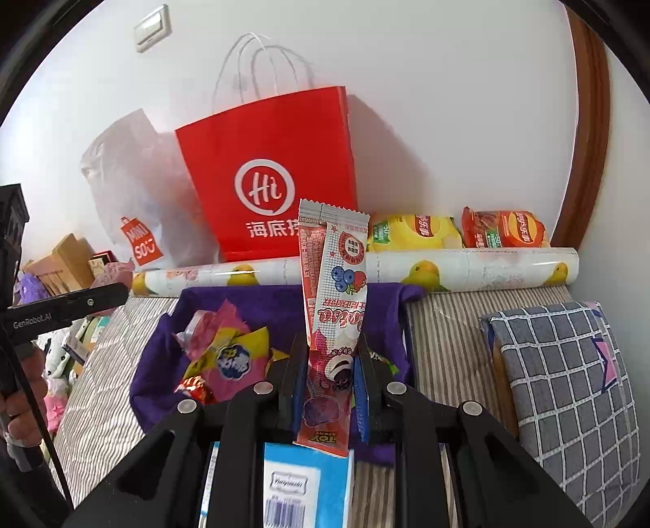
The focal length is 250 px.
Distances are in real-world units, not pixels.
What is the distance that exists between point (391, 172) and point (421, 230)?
0.365 feet

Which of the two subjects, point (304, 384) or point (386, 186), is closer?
point (304, 384)

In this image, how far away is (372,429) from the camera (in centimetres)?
6.6

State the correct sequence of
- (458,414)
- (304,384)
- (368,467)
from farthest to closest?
1. (368,467)
2. (304,384)
3. (458,414)

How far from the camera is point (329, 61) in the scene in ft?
0.88

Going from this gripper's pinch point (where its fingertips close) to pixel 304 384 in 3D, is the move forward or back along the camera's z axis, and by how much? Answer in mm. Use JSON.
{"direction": "back", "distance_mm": 35}

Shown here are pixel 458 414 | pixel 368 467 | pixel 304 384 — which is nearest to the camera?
pixel 458 414

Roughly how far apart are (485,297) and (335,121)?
1.021 ft

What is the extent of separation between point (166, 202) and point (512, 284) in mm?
542

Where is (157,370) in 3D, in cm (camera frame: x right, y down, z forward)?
(-23.0, 12.4, 25.8)

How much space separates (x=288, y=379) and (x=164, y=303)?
43.1cm

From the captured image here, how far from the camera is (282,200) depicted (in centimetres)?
31.6

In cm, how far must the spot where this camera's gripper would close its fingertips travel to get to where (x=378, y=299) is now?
18.9

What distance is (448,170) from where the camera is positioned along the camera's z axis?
0.37m

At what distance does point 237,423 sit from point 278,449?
0.13 meters

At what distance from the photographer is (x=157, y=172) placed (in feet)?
0.98

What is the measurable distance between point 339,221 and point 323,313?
0.135ft

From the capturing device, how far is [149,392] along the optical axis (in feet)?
0.75

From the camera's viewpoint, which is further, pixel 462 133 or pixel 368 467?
pixel 462 133

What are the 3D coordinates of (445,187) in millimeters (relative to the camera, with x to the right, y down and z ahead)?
(202, -157, 389)

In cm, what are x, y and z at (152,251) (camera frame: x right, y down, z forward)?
(-31.6, -4.5, 36.1)

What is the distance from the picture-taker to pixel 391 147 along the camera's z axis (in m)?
0.36

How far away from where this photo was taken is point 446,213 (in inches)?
16.50

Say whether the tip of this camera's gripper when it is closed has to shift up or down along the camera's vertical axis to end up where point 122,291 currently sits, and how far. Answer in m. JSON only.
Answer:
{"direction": "up", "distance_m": 0.025}

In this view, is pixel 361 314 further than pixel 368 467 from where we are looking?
No

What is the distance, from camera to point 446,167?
0.36 m

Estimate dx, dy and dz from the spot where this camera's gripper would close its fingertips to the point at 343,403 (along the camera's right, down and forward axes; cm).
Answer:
(0.5, 2.3, -2.2)
